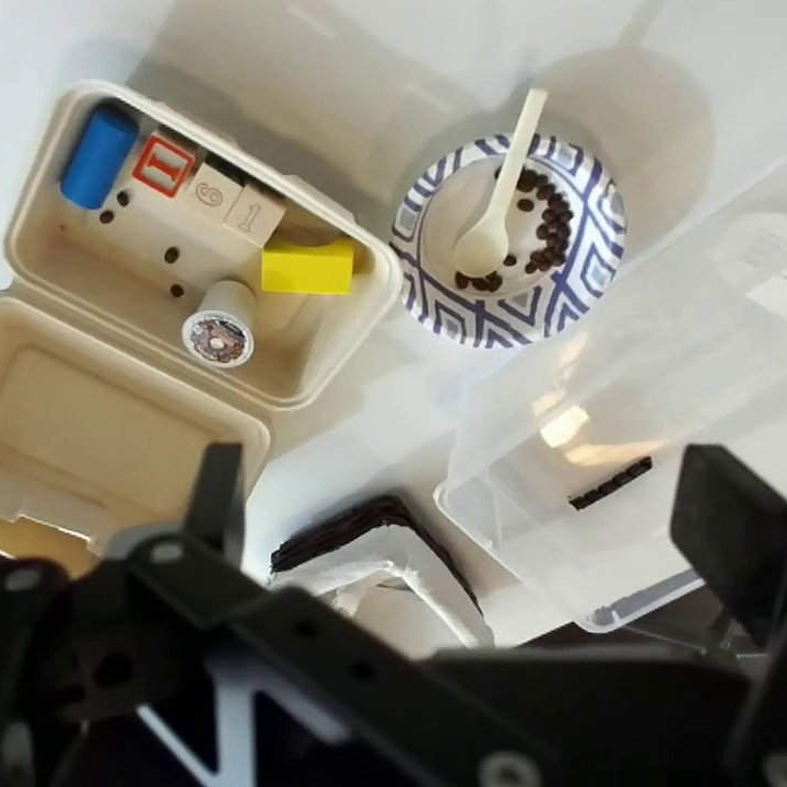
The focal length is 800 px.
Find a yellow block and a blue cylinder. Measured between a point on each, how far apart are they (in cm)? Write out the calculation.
Yellow block: pixel (308, 268), depth ≈ 53.3 cm
Blue cylinder: pixel (98, 156), depth ≈ 50.5 cm
Gap across the image ≈ 14.8 cm
Depth gap = 53.3 - 50.5 = 2.8 cm
Straight-line distance = √(gap across the image² + depth gap²) = √(14.8² + 2.8²) = 15.1 cm
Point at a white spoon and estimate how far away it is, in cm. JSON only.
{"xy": [502, 202], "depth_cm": 50.8}
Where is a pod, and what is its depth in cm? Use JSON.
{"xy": [222, 328], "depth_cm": 54.3}
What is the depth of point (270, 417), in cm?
59.7
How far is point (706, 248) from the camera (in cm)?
54.2
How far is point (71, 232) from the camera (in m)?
0.562
